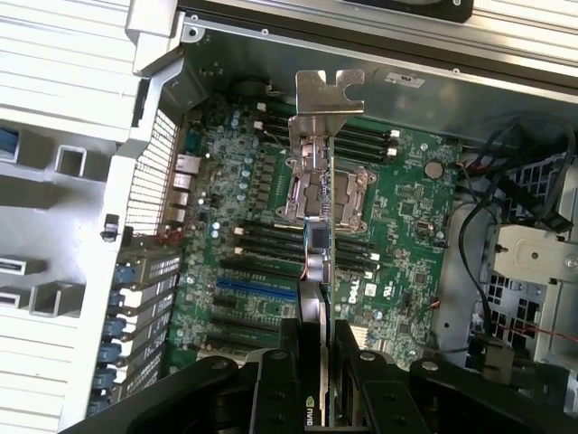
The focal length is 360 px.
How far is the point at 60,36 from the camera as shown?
0.410 metres

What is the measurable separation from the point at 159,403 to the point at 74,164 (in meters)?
0.369

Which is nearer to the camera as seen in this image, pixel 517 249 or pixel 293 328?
pixel 293 328

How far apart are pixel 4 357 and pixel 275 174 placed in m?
0.372

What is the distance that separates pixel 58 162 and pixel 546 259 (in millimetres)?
480

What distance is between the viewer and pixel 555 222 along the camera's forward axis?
0.314 metres

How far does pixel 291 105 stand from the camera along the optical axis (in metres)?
0.394

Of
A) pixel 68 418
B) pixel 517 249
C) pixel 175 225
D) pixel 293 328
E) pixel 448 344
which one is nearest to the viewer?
pixel 293 328

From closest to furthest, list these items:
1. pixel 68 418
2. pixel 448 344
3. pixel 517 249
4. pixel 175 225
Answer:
pixel 68 418, pixel 517 249, pixel 175 225, pixel 448 344

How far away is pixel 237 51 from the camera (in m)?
0.282

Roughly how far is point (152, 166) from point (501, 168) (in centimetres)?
36.9

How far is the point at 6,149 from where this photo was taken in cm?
36.2

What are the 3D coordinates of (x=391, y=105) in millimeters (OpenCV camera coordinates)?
(100, -113, 348)

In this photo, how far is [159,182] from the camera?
1.087 feet

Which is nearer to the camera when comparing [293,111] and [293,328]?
[293,328]

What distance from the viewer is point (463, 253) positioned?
0.363 m

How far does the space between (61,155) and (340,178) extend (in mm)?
293

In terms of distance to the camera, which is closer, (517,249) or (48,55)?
(517,249)

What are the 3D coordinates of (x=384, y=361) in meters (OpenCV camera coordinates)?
(0.029, 0.043, 0.109)

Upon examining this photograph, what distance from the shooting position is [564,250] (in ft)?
1.025

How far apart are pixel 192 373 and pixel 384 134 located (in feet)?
1.131

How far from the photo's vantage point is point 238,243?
1.261ft

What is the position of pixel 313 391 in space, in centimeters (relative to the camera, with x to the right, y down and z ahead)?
(1.0, 6.8, 14.2)
